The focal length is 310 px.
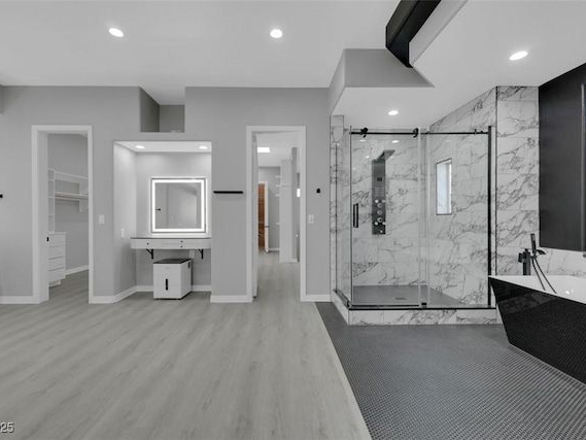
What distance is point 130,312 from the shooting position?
3.81 meters

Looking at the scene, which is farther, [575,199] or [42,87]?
[42,87]

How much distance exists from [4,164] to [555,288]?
661cm

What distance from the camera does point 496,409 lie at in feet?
6.36

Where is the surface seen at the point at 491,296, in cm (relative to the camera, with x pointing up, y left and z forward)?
(-85, -222, 356)

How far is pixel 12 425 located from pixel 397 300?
343cm

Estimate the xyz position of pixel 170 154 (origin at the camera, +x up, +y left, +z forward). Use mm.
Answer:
(1071, 1996, 5028)

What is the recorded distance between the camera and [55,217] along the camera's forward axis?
5945 millimetres

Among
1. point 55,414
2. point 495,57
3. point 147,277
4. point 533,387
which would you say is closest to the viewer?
point 55,414

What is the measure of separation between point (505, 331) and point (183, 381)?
117 inches

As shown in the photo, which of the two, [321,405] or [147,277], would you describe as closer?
[321,405]

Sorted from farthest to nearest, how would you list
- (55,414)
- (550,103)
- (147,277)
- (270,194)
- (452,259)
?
(270,194) → (147,277) → (452,259) → (550,103) → (55,414)

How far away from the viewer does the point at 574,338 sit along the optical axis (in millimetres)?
2179

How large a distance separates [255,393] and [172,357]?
0.93 metres

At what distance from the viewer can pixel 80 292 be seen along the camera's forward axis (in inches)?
191

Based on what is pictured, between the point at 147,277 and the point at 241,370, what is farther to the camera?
the point at 147,277

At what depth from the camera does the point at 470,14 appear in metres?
2.21

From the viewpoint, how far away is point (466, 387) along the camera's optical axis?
2.17 metres

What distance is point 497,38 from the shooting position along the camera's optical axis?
2515mm

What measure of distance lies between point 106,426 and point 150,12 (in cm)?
317

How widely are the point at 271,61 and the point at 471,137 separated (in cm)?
251

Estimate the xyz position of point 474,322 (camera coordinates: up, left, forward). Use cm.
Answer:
(-111, -197, 347)

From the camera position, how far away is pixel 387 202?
3932 millimetres
